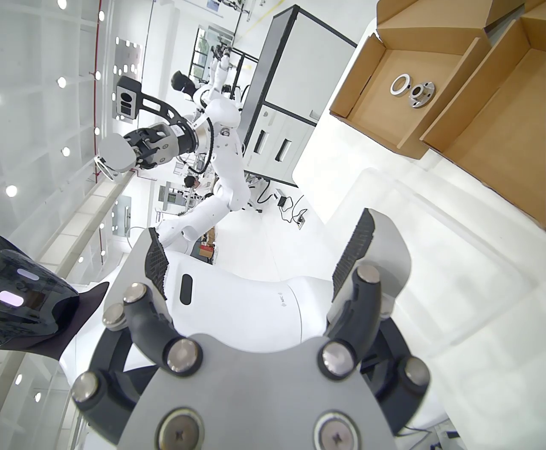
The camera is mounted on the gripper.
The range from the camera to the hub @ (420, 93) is 391 millimeters.
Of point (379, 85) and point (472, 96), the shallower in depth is point (472, 96).
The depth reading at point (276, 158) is 1128 millimeters.
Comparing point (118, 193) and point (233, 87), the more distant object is point (118, 193).
